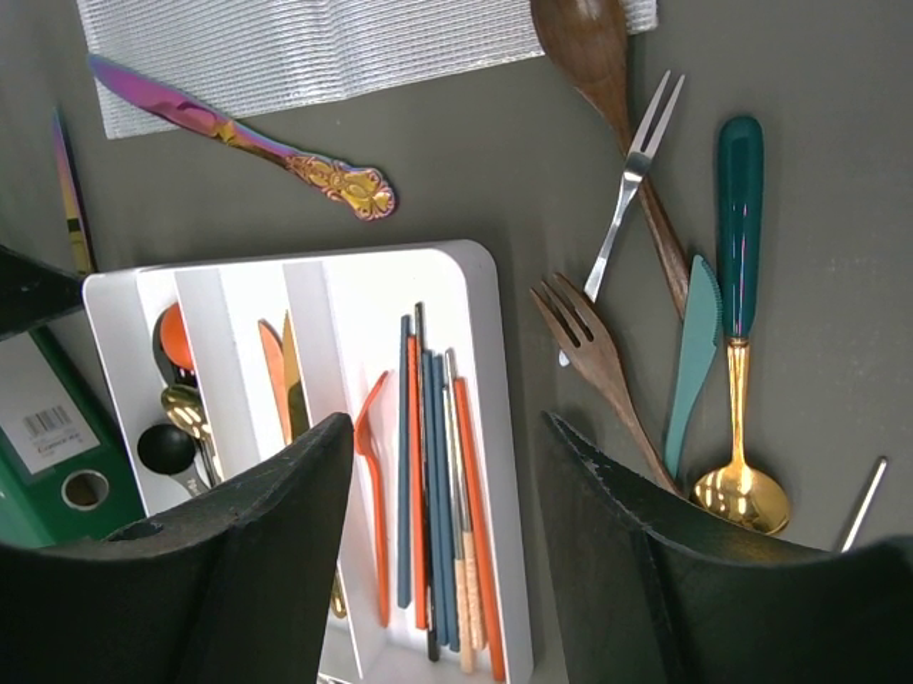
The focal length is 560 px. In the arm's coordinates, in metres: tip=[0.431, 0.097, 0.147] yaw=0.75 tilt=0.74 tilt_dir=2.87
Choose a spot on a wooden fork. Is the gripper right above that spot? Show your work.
Wooden fork: pixel (568, 314)
Where the gripper would land: (558, 332)
Error right in the image ≈ 0.004 m
Error up in the image ≈ 0.009 m
Image right, in the arm's axes = (cos(yaw), sin(yaw)) = (cos(0.75), sin(0.75)) = (0.732, 0.682)
Image up, in the arm's axes = (-sin(yaw), cos(yaw)) = (-0.682, 0.732)
Move = error right * image right + error up * image up = 0.004 * (0.732, 0.682) + 0.009 * (-0.682, 0.732) = (-0.003, 0.009) m
Target = tip + move = (0.431, 0.097) + (-0.003, 0.009) = (0.428, 0.106) m
Distance to move = sqrt((-0.003)^2 + 0.009^2) = 0.009 m
Lined up (within 0.02 m)? 0.009 < 0.02, so yes
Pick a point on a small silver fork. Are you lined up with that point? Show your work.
Small silver fork: pixel (642, 150)
Where the gripper would land: (558, 332)
Error right in the image ≈ 0.030 m
Error up in the image ≈ 0.077 m
Image right, in the arm's axes = (cos(yaw), sin(yaw)) = (cos(0.75), sin(0.75)) = (0.732, 0.682)
Image up, in the arm's axes = (-sin(yaw), cos(yaw)) = (-0.682, 0.732)
Move = error right * image right + error up * image up = 0.030 * (0.732, 0.682) + 0.077 * (-0.682, 0.732) = (-0.031, 0.077) m
Target = tip + move = (0.431, 0.097) + (-0.031, 0.077) = (0.400, 0.174) m
Distance to move = sqrt((-0.031)^2 + 0.077^2) = 0.083 m
Lined up (within 0.02 m)? 0.083 >= 0.02, so no
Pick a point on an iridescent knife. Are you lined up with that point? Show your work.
Iridescent knife: pixel (357, 185)
Where the gripper would land: (558, 332)
Error right in the image ≈ -0.108 m
Error up in the image ≈ 0.064 m
Image right, in the arm's axes = (cos(yaw), sin(yaw)) = (cos(0.75), sin(0.75)) = (0.732, 0.682)
Image up, in the arm's axes = (-sin(yaw), cos(yaw)) = (-0.682, 0.732)
Move = error right * image right + error up * image up = -0.108 * (0.732, 0.682) + 0.064 * (-0.682, 0.732) = (-0.123, -0.027) m
Target = tip + move = (0.431, 0.097) + (-0.123, -0.027) = (0.308, 0.070) m
Distance to move = sqrt((-0.123)^2 + (-0.027)^2) = 0.126 m
Lined up (within 0.02 m)? 0.126 >= 0.02, so no
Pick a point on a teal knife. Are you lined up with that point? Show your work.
Teal knife: pixel (702, 328)
Where the gripper would land: (558, 332)
Error right in the image ≈ 0.060 m
Error up in the image ≈ 0.008 m
Image right, in the arm's axes = (cos(yaw), sin(yaw)) = (cos(0.75), sin(0.75)) = (0.732, 0.682)
Image up, in the arm's axes = (-sin(yaw), cos(yaw)) = (-0.682, 0.732)
Move = error right * image right + error up * image up = 0.060 * (0.732, 0.682) + 0.008 * (-0.682, 0.732) = (0.038, 0.047) m
Target = tip + move = (0.431, 0.097) + (0.038, 0.047) = (0.469, 0.144) m
Distance to move = sqrt(0.038^2 + 0.047^2) = 0.060 m
Lined up (within 0.02 m)? 0.060 >= 0.02, so no
